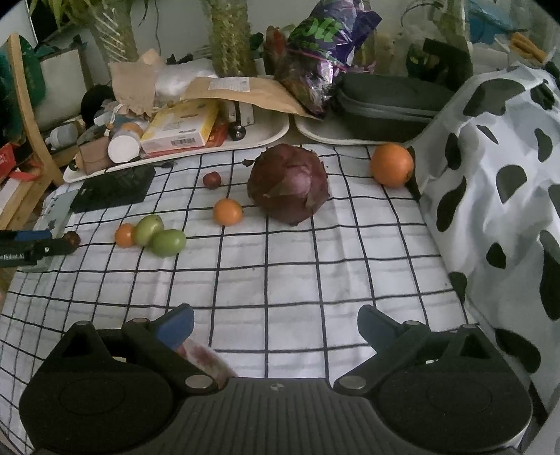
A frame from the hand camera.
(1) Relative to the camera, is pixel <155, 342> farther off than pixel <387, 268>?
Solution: no
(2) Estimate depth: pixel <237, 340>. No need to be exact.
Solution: 8 in
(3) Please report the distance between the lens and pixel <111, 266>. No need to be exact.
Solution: 10 in
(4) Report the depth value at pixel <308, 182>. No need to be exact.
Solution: 9 in
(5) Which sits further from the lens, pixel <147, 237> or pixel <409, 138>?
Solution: pixel <409, 138>
